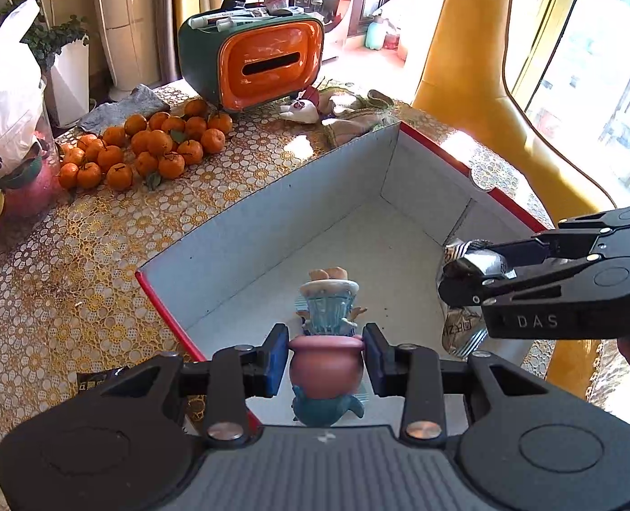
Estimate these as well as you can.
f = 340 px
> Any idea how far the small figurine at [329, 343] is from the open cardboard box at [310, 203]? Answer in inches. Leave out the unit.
7.7
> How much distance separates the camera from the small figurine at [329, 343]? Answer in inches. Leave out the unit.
4.8
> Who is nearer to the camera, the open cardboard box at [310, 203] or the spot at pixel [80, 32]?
open cardboard box at [310, 203]
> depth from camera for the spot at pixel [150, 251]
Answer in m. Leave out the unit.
0.330
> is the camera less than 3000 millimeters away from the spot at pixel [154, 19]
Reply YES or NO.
YES.
